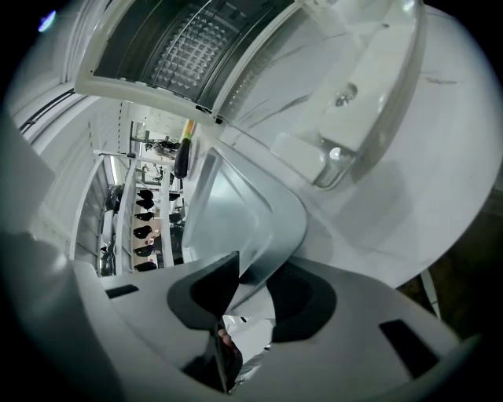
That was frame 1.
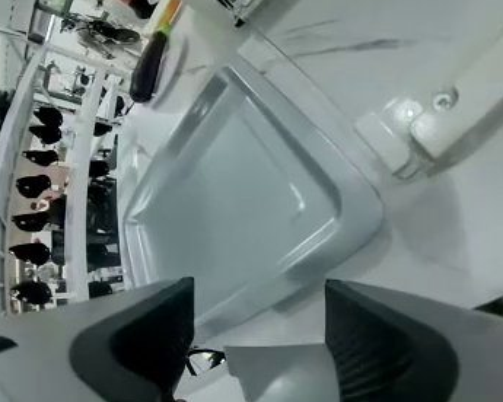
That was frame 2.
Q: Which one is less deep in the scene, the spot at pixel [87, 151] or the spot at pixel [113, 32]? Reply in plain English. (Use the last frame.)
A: Of the spot at pixel [87, 151] and the spot at pixel [113, 32], the one in front from the camera's view is the spot at pixel [87, 151].
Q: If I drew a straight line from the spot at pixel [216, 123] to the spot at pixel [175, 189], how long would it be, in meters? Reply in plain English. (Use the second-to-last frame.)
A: The distance of the spot at pixel [216, 123] from the spot at pixel [175, 189] is about 2.378 metres.
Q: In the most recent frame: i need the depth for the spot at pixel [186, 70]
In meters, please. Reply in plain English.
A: The spot at pixel [186, 70] is at a depth of 0.289 metres.
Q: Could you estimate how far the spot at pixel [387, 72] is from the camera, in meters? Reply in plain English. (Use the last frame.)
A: The distance between the lens and the spot at pixel [387, 72] is 0.114 metres.
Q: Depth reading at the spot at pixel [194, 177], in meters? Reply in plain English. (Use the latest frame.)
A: The camera sees the spot at pixel [194, 177] at a depth of 0.244 metres.
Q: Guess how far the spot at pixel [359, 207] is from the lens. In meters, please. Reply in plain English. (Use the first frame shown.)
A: The estimated depth of the spot at pixel [359, 207] from the camera is 0.063 metres.
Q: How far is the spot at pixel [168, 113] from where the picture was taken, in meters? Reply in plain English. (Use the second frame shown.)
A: Measured from the camera, the spot at pixel [168, 113] is 0.309 metres away.
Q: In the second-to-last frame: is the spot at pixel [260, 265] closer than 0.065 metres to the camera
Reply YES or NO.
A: NO
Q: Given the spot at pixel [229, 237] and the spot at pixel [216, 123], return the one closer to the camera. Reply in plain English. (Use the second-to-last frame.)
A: Between the spot at pixel [216, 123] and the spot at pixel [229, 237], the nearer to the camera turns out to be the spot at pixel [229, 237].
